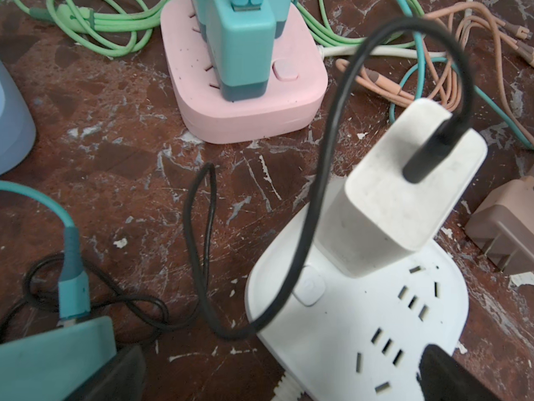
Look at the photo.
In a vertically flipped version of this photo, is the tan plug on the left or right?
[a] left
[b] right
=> [b]
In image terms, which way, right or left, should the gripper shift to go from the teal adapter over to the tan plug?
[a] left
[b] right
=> [b]
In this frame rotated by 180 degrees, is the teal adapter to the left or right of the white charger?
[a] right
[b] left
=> [a]
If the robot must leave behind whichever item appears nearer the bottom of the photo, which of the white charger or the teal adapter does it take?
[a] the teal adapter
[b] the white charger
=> [b]
